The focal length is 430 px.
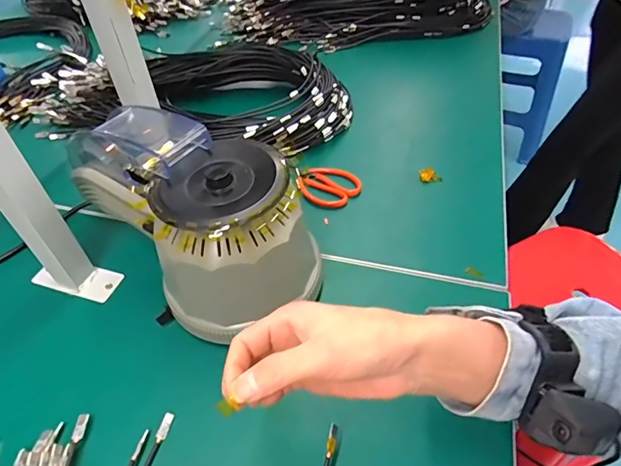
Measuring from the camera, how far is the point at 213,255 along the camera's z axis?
13.78 inches

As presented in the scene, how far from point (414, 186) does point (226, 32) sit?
0.636m

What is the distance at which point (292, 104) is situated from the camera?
0.625 metres

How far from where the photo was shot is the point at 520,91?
188.4 centimetres

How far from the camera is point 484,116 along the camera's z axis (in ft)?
2.116

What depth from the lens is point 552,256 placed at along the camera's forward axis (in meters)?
0.846

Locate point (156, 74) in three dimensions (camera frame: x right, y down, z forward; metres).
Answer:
(-0.264, -0.271, 0.737)

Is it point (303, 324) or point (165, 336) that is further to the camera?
point (165, 336)

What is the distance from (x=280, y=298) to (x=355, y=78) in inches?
24.19

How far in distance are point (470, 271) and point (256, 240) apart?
0.243 metres

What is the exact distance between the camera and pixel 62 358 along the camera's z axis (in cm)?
42.4

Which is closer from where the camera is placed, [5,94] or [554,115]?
[5,94]

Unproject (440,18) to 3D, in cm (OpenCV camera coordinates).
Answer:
(27.2, -44.9, 90.0)

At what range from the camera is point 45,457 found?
348 millimetres

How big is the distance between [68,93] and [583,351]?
0.817 meters

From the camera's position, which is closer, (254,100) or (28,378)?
(28,378)

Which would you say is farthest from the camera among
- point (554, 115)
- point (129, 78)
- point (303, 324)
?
point (554, 115)

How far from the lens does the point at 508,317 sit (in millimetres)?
301

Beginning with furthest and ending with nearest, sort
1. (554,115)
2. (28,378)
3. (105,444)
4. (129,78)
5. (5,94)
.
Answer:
(554,115), (5,94), (129,78), (28,378), (105,444)

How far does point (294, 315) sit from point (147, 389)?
0.206 metres

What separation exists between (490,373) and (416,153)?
41.5cm

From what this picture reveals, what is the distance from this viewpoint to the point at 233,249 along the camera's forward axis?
349 millimetres

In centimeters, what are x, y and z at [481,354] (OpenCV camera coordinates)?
(10.9, 7.8, 27.5)
